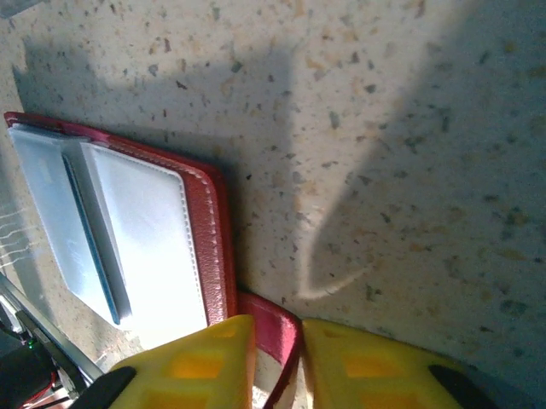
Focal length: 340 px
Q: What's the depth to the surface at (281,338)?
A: 3.8in
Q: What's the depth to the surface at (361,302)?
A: 3.0in
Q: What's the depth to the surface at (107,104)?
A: 4.5in
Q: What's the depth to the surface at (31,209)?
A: 9.2in
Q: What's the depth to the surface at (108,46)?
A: 4.0in
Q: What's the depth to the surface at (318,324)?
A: 3.3in
